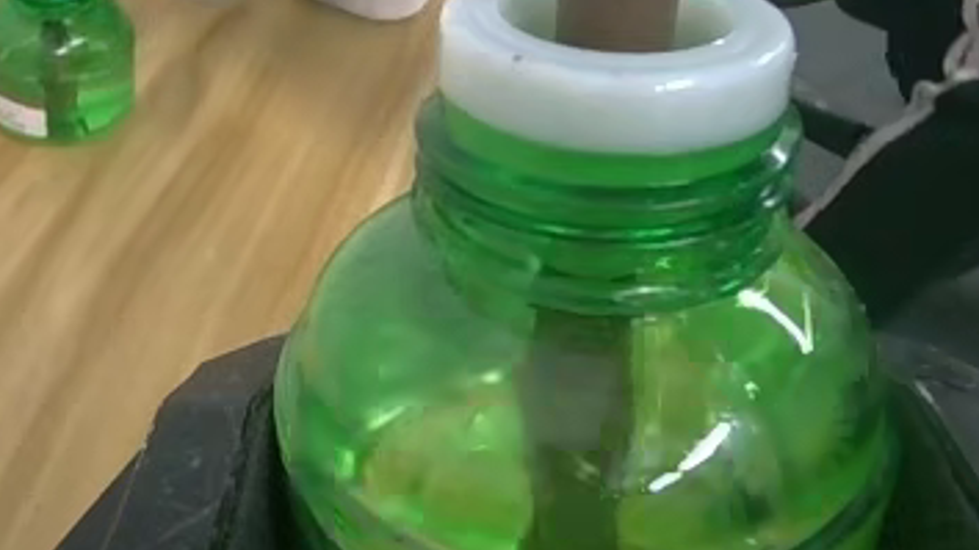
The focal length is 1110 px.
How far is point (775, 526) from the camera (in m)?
0.07
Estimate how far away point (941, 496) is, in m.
0.07
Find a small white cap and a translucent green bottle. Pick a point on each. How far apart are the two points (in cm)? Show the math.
Small white cap: at (717, 92), depth ≈ 6.2 cm
Translucent green bottle: at (587, 438), depth ≈ 6.8 cm
Difference in the image plane ≈ 2.1 cm
Depth difference = 6.8 - 6.2 = 0.6 cm
Total distance = √(difference in the image plane² + depth difference²) = √(2.1² + 0.6²) = 2.2 cm
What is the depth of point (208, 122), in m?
0.32
